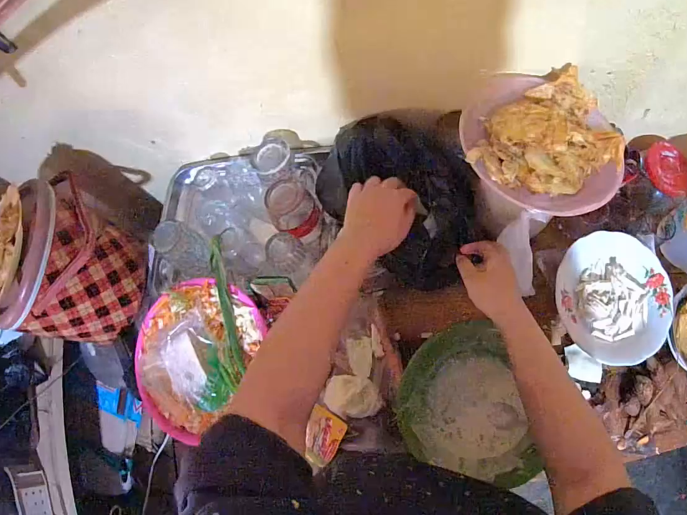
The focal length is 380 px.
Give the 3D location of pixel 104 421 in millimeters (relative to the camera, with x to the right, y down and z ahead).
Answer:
(-875, 520, 1068)

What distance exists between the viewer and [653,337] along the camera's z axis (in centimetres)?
42.9

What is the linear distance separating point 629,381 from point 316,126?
2.307ft

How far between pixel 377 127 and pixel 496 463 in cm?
54.2

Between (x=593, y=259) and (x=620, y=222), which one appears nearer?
(x=593, y=259)

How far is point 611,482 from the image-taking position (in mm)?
249

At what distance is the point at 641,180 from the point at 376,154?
0.474 metres

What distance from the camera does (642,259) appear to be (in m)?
0.477

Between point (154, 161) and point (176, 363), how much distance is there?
482mm

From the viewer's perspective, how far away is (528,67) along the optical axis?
463 mm

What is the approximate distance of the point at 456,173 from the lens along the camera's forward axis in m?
0.552

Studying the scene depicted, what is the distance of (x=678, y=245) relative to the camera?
1.555ft

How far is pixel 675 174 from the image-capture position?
465 mm

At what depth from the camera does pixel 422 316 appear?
22.78 inches

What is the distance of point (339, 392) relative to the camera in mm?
546

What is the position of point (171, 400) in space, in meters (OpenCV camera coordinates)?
(-0.277, 0.208, 0.524)

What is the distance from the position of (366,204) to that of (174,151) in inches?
19.85

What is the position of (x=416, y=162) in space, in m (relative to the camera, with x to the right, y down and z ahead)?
(0.107, -0.146, 0.566)

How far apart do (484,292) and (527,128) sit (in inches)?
8.23
